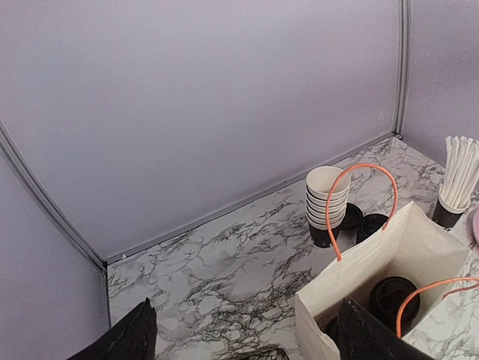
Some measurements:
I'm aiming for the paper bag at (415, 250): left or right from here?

right

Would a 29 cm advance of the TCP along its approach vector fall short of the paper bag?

no

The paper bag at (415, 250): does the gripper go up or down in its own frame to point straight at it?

down

